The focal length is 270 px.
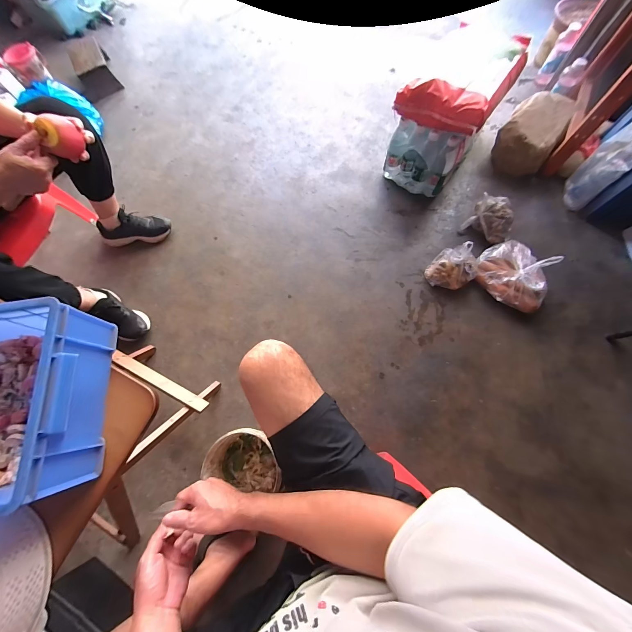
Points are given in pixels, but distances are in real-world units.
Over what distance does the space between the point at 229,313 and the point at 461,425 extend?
2.929ft

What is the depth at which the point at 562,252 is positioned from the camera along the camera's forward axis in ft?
3.506

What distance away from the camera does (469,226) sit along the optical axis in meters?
1.077

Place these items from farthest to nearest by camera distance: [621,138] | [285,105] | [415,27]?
1. [415,27]
2. [285,105]
3. [621,138]

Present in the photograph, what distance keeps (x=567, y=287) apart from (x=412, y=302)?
58.3cm

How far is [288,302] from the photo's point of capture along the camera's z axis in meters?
0.996

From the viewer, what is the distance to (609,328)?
0.930 meters

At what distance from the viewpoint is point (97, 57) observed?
57.83 inches

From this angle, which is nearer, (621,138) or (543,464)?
(543,464)

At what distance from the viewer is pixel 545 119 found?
109.0 cm

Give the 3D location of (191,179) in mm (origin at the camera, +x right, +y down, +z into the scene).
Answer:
(-564, -620, 1206)

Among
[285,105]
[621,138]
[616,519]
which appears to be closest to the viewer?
[616,519]

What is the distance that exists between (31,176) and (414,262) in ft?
3.492

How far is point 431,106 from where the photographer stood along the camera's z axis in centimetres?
88.1

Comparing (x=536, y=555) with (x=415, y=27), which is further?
(x=415, y=27)

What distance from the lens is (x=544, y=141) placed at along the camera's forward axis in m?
1.055

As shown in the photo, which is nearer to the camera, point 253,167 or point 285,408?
point 285,408

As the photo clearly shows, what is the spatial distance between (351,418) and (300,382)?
1.655 feet

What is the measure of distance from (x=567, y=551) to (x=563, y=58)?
1938mm

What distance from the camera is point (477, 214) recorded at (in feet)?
3.448

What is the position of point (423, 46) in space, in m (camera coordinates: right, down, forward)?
(0.606, -1.517, 1.497)

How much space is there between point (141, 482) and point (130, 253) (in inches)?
33.53

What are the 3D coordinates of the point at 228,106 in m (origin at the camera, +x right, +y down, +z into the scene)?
(-0.458, -1.100, 1.398)
